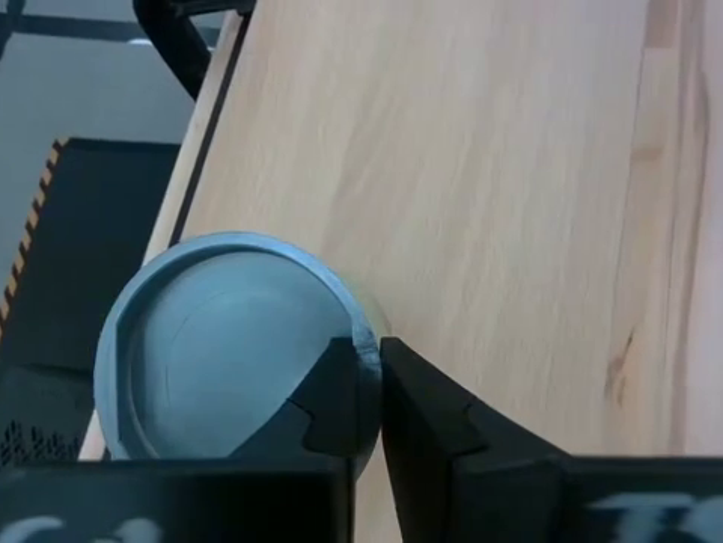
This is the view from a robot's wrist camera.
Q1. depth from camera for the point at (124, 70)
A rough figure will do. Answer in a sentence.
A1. Relative to the camera, the point at (124, 70) sits at a depth of 1351 mm.

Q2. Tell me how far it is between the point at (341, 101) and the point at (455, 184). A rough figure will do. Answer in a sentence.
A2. The Euclidean distance from the point at (341, 101) to the point at (455, 184) measures 69 mm.

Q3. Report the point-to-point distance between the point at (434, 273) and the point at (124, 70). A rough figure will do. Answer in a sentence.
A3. The point at (434, 273) and the point at (124, 70) are 1467 mm apart.

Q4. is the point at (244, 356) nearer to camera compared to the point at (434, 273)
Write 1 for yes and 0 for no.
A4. 1

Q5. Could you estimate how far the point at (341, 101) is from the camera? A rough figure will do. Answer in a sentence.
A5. The z-distance from the camera to the point at (341, 101) is 235 mm.

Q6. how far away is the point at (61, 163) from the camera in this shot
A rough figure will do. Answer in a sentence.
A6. The distance between the lens and the point at (61, 163) is 1283 mm.

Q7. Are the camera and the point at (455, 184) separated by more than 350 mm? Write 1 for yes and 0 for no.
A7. 0

